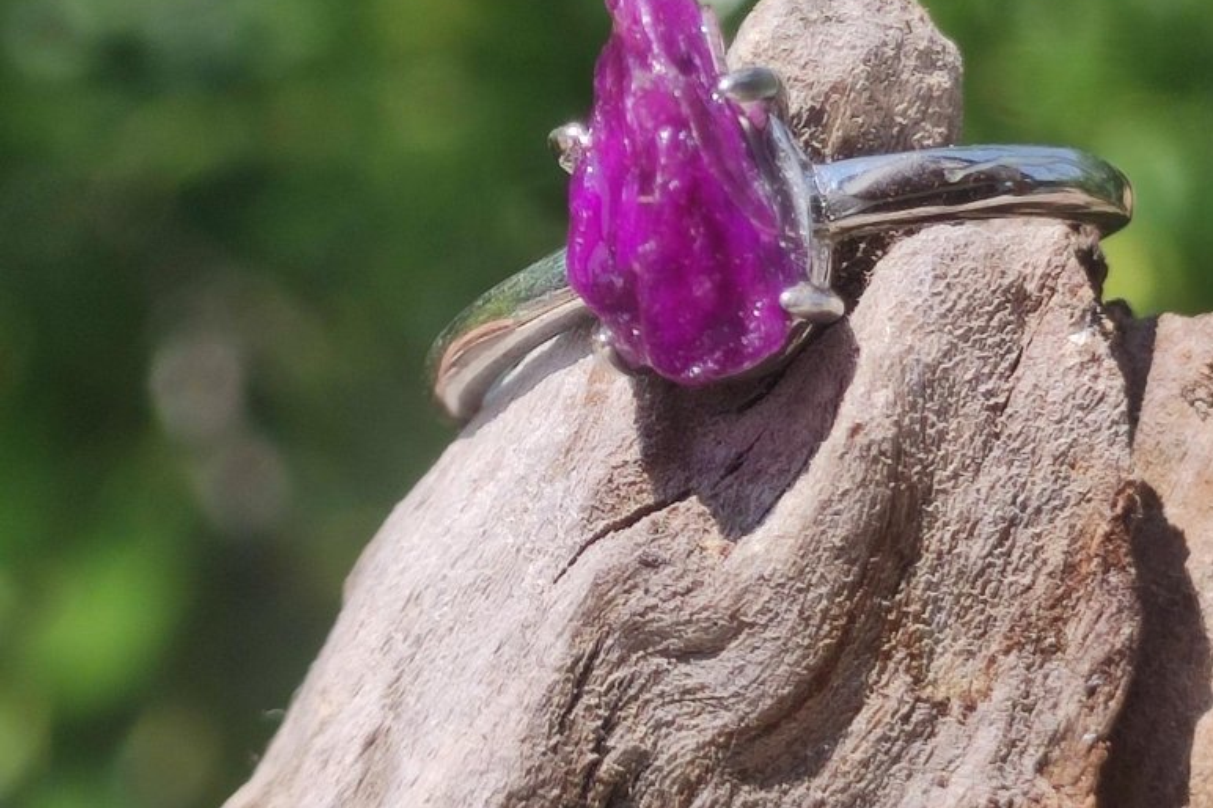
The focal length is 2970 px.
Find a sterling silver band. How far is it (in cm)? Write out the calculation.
Location: (833, 219)
Edges: (431, 356), (1116, 168)
Size in the image = √((1116 − 431)² + (356 − 168)²) = 710 px
True size ≈ 1.9 cm
Distance = focal length × true size ÷ size in the image = 2970 × 1.9 ÷ 710 = 7.9 cm
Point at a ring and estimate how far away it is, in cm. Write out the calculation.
Location: (725, 209)
Edges: (436, 340), (1110, 165)
Size in the image = √((1110 − 436)² + (340 − 165)²) = 696 px
True size ≈ 1.8 cm
Distance = focal length × true size ÷ size in the image = 2970 × 1.8 ÷ 696 = 7.7 cm
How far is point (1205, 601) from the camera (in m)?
0.08
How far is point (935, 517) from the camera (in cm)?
7.7
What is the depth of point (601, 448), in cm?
8.0
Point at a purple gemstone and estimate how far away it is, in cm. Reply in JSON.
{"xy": [677, 197], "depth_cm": 7.8}
